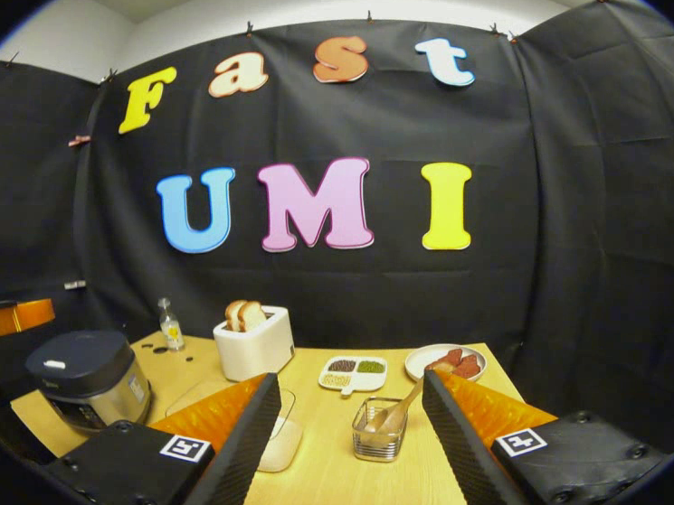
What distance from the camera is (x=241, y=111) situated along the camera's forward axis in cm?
84.5

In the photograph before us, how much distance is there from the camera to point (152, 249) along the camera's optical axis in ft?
2.967

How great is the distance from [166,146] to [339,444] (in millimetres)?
1122

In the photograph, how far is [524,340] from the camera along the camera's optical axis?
895 mm

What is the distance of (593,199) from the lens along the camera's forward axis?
2.090 ft

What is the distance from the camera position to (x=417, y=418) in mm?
460

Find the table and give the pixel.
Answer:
[328, 494]

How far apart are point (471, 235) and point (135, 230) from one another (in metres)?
1.184

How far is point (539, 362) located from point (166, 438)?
3.817 feet

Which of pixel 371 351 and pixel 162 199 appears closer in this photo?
pixel 371 351

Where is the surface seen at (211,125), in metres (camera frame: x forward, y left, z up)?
(0.857, 0.447, 0.504)

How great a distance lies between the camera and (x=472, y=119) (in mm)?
827

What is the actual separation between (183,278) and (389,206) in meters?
0.766

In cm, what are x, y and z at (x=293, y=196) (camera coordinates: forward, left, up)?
(87.1, 13.4, 19.5)

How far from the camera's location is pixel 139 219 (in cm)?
88.0

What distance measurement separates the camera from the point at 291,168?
860 mm

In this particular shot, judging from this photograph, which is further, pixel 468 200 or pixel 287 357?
pixel 468 200

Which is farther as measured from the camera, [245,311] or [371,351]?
[371,351]
